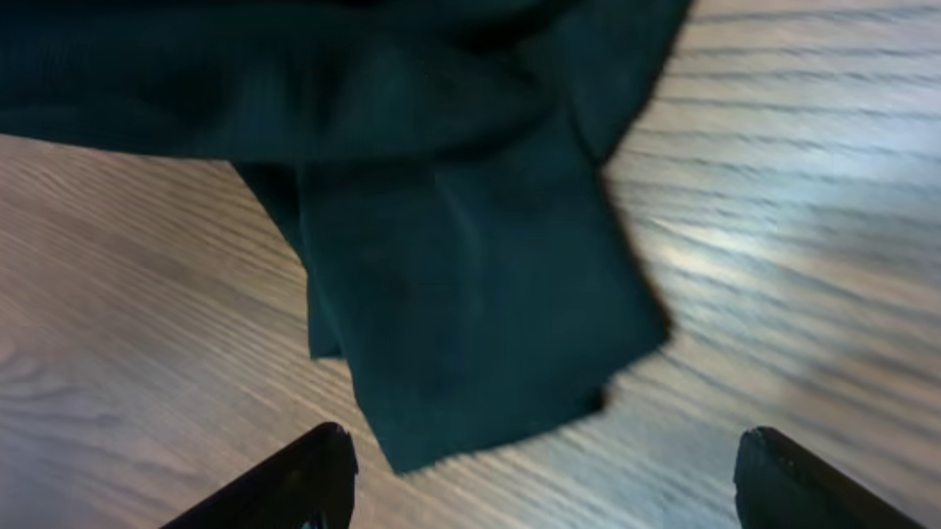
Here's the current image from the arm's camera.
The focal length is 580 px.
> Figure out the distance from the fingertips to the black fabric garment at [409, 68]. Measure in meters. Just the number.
0.123
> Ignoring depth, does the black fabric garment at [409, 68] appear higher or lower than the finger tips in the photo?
higher
